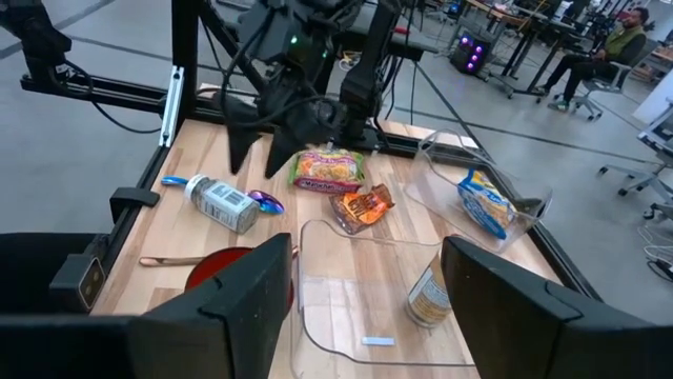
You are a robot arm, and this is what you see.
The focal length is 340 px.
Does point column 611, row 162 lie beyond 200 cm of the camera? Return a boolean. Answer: true
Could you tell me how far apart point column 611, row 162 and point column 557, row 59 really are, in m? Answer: approx 2.102 m
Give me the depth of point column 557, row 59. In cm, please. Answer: The depth is 509.7 cm.
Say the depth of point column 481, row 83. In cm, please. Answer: About 485.5 cm from the camera.
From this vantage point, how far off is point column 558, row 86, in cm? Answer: That's 507.6 cm.
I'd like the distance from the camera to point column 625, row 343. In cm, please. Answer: About 4.6 cm from the camera.
